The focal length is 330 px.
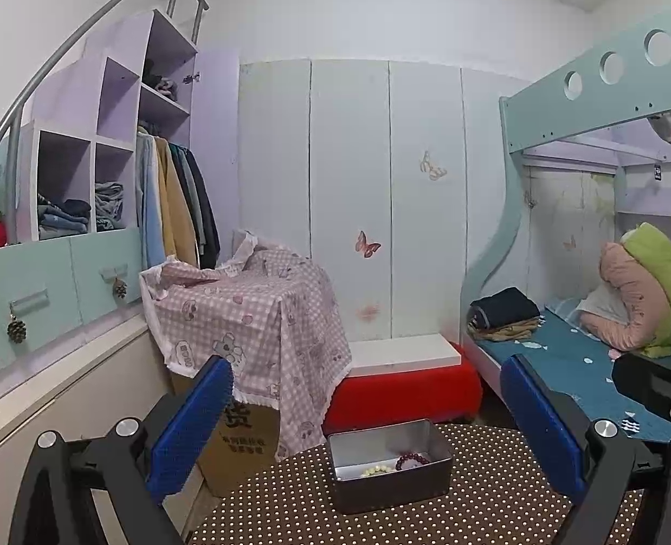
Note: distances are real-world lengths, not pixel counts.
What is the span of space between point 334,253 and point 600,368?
136.0 cm

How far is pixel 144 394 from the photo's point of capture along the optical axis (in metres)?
0.850

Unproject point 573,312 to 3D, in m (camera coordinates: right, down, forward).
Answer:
(1.291, 0.229, 1.488)

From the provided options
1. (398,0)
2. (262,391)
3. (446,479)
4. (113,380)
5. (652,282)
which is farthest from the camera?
(398,0)

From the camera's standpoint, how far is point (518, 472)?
356 mm

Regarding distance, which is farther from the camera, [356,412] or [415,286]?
[415,286]

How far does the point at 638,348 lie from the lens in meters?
0.983

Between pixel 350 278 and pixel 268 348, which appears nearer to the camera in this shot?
pixel 268 348

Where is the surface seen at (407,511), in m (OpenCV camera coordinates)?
(0.081, 0.299, 0.333)

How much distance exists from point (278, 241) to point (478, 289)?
3.538ft

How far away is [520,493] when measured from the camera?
31.7 centimetres

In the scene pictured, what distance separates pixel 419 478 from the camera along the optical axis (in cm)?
34.7

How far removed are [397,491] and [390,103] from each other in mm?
1665

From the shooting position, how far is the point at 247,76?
1514 millimetres

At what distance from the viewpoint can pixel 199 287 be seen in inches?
43.45

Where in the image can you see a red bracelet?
(414,457)

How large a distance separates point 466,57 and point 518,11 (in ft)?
2.077

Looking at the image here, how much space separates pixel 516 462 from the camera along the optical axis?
37.8 cm
